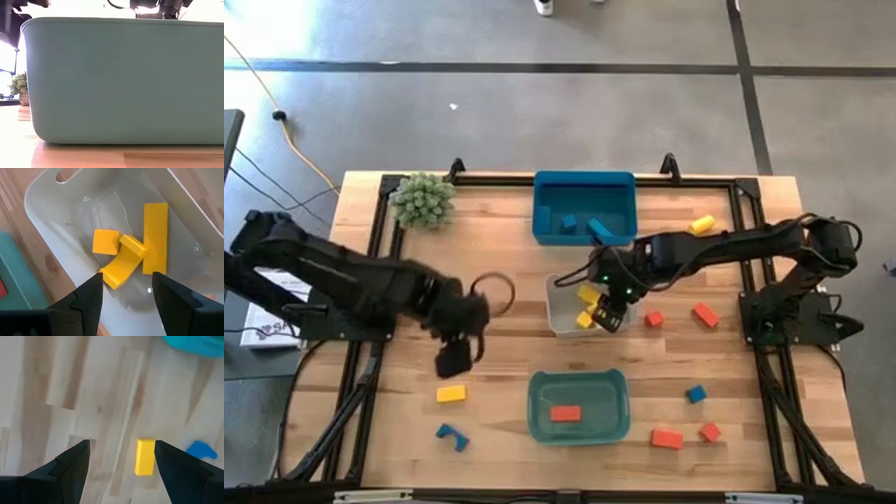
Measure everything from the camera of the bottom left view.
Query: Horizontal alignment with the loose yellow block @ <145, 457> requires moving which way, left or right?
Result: right
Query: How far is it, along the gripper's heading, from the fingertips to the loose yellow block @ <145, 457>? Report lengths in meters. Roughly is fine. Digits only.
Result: 0.12
